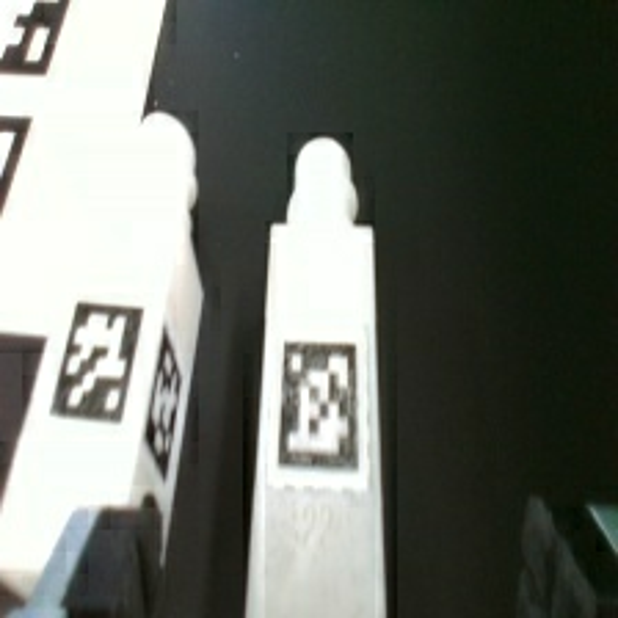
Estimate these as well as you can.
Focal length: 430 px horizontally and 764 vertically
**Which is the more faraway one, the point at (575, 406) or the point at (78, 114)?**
point at (78, 114)

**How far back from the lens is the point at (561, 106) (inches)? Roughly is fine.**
7

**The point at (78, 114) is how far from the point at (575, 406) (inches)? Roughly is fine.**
8

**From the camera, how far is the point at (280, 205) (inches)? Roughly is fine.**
7

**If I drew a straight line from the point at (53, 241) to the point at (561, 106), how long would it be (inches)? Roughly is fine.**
8

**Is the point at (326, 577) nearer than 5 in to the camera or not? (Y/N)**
Y

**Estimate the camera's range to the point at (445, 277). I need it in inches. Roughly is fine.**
6

